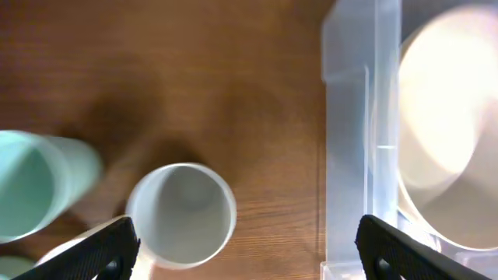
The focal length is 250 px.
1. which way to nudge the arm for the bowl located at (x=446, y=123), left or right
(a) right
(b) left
(a) right
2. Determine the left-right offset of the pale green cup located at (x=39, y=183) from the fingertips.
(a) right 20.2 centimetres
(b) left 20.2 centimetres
(b) left 20.2 centimetres
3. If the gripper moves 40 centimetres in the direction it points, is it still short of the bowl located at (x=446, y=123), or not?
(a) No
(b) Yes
(a) No
